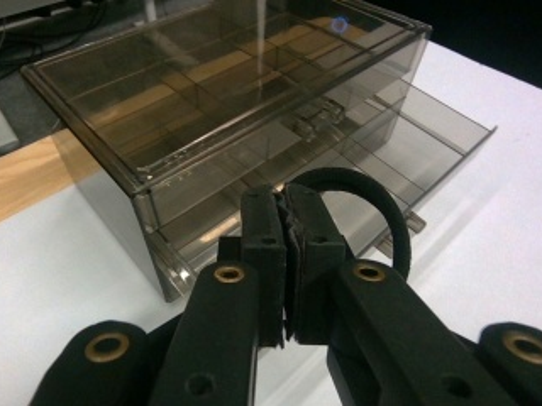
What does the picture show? A black robot gripper is in front of a transparent, smoky-coloured box with a drawer pulled open, on a white surface.
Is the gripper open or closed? The gripper is closed, or very nearly so.
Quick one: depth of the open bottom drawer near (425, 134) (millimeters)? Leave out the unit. 294
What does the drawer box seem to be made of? Tinted see-through plastic
